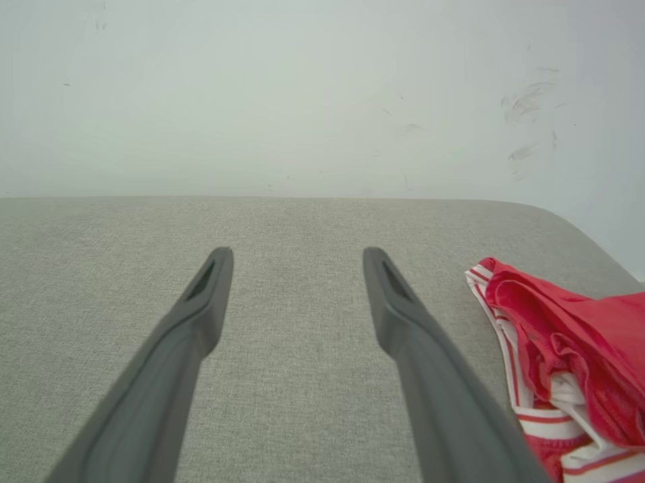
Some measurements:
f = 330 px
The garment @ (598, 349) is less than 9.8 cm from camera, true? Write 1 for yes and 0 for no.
0
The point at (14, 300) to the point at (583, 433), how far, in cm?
48.3 cm
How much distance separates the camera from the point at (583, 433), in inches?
8.3 in
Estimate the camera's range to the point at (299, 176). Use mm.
666 mm
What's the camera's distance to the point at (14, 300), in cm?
29.7 cm
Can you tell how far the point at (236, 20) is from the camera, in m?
0.526 m
